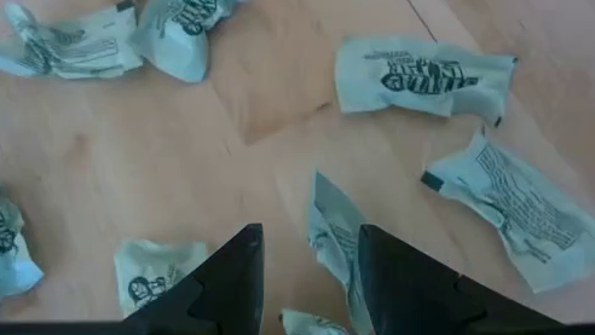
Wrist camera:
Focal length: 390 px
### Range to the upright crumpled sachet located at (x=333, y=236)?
Maybe 12.0 cm.

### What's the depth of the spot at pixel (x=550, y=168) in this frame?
The spot at pixel (x=550, y=168) sits about 13.2 cm away.

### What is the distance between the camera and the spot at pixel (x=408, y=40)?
Close to 14.2 cm.

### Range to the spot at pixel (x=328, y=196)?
Maybe 12.6 cm.

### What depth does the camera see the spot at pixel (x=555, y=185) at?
About 13.0 cm.

